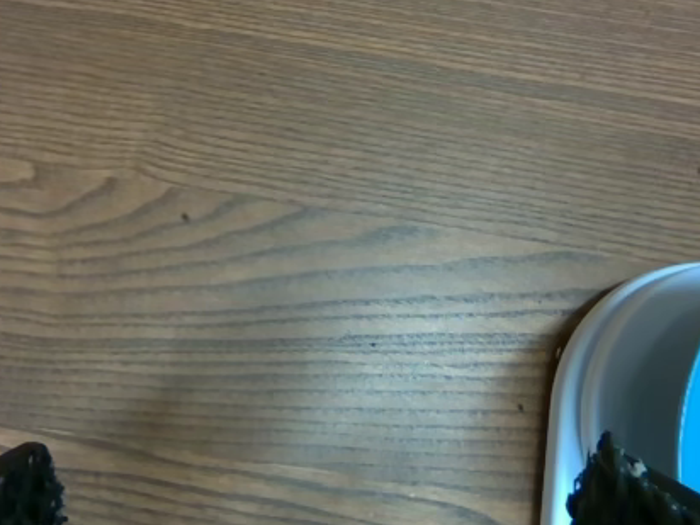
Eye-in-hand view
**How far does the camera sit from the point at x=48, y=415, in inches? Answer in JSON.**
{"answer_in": 9}

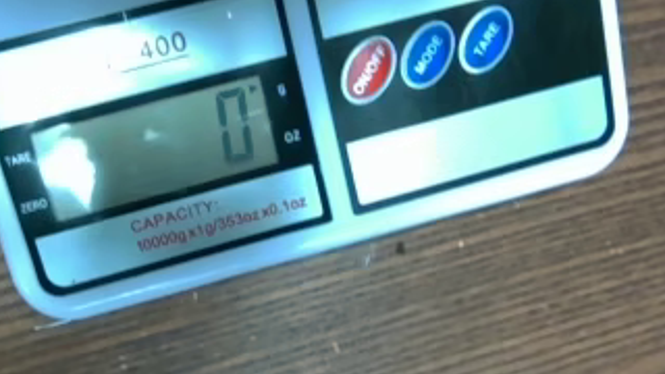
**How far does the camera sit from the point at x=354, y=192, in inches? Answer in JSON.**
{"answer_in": 6}

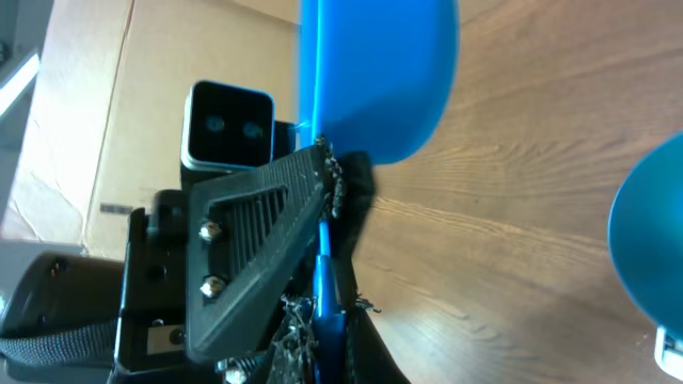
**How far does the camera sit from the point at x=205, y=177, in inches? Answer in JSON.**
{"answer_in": 7}

